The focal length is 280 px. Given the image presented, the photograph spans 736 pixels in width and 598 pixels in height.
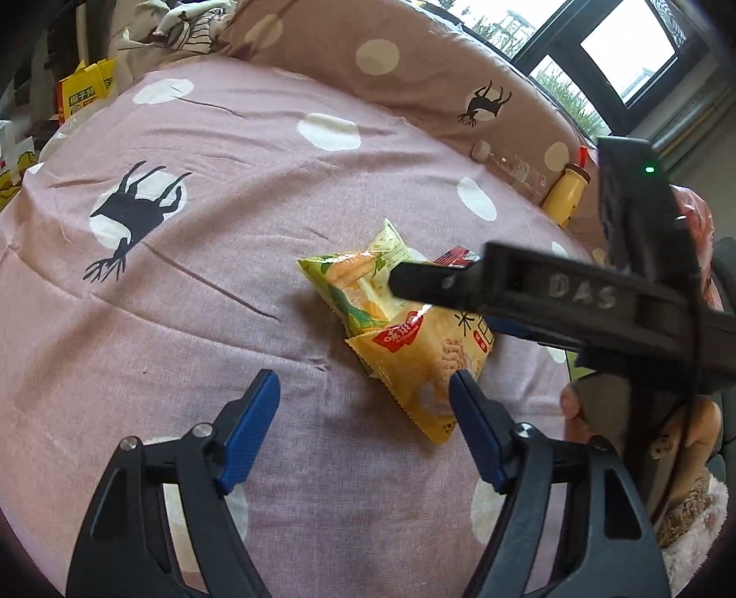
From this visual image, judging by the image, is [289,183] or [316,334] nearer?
[316,334]

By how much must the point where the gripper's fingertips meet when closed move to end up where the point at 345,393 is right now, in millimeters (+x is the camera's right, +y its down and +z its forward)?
(-12, 15, 15)

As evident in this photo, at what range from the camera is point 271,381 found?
0.106 m

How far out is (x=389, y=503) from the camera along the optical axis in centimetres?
12.2

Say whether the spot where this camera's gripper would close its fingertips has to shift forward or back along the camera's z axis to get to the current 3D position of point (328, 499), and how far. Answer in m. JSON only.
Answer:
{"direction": "back", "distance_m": 0.018}

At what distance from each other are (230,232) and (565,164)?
24.32 inches

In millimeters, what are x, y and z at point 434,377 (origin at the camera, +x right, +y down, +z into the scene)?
(34, 40, 139)

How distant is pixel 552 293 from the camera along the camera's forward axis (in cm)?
6.8

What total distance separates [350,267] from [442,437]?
0.111 meters

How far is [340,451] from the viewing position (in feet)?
0.420

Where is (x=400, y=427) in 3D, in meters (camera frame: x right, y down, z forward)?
(0.018, 0.072, 0.148)

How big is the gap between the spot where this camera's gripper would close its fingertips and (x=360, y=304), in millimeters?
39

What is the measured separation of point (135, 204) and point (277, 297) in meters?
0.118

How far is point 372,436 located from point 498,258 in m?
0.113

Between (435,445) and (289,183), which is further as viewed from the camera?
(289,183)

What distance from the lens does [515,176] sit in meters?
0.425

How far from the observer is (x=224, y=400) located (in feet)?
0.377

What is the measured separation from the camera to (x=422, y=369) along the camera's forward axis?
0.452 ft

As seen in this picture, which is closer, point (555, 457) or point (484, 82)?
point (555, 457)

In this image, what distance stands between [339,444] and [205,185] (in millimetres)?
181

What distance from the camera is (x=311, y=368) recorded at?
5.65 inches

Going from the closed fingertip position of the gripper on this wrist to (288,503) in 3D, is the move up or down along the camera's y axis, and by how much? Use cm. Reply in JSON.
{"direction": "down", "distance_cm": 6.1}

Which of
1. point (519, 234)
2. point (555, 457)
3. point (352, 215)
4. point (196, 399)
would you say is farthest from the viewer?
point (519, 234)

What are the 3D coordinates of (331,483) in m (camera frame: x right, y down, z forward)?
(-0.018, 0.090, 0.118)

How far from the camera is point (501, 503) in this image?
0.145 meters

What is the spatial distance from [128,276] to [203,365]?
64 millimetres

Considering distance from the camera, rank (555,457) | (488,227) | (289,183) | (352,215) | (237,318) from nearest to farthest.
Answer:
1. (555,457)
2. (237,318)
3. (289,183)
4. (352,215)
5. (488,227)
